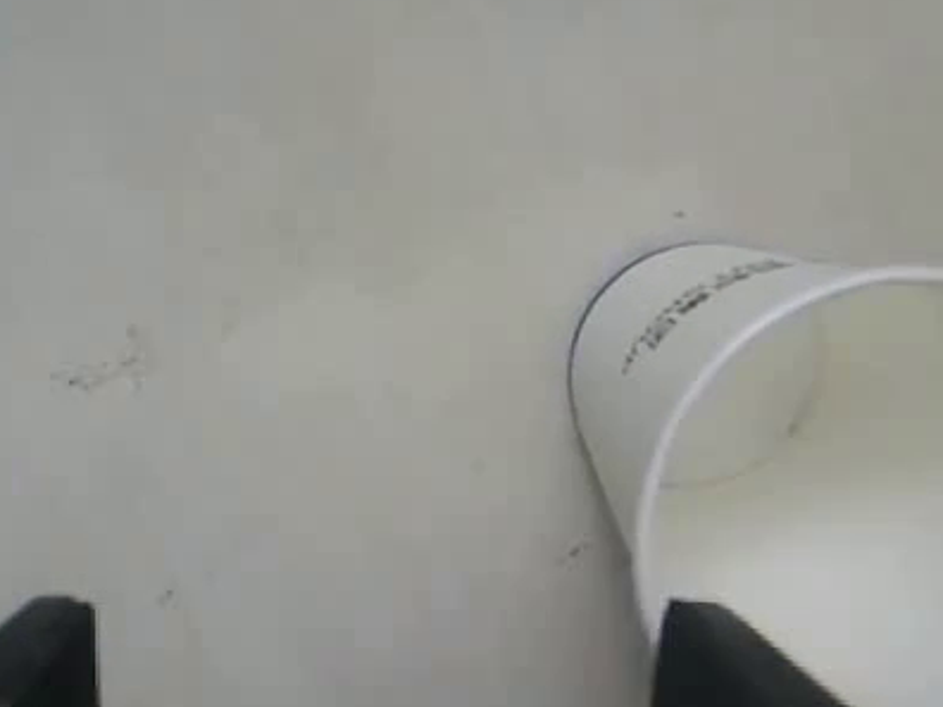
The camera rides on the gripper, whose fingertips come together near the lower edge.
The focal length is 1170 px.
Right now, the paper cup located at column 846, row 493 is thirteen centimetres from the gripper tips.
